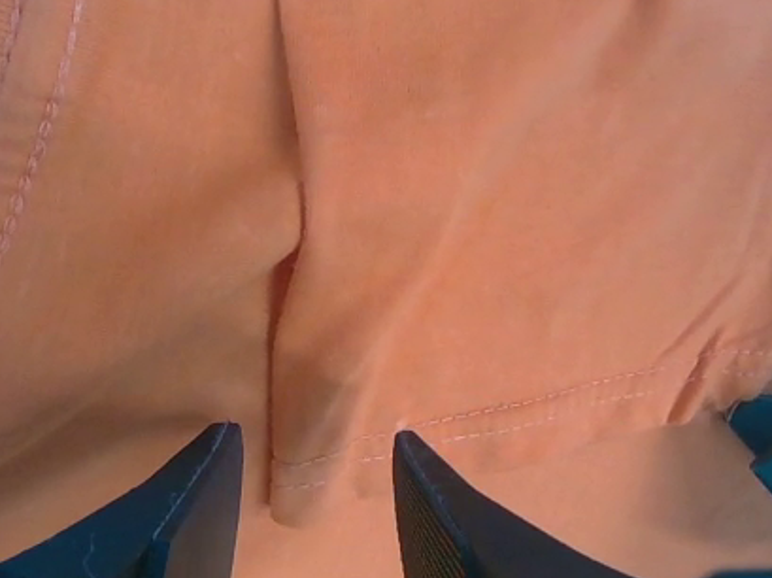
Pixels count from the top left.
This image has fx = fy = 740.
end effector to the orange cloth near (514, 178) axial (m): 0.054
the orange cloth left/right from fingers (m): right 0.045
